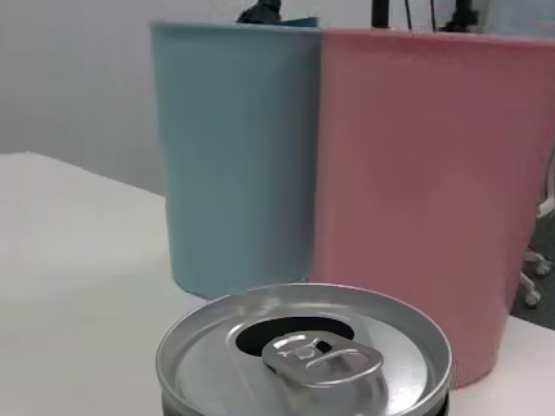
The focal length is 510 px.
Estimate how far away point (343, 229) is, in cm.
32.4
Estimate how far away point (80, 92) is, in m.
1.48
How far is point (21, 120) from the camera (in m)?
1.38
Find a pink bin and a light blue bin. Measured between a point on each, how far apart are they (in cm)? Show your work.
Pink bin: at (437, 175), depth: about 28.0 cm
Light blue bin: at (238, 129), depth: about 37.8 cm
Difference in the image plane: about 13.4 cm
Depth difference = 37.8 - 28.0 = 9.8 cm
Distance = sqrt(difference in the image plane^2 + depth difference^2) = sqrt(13.4^2 + 9.8^2) = 16.6 cm
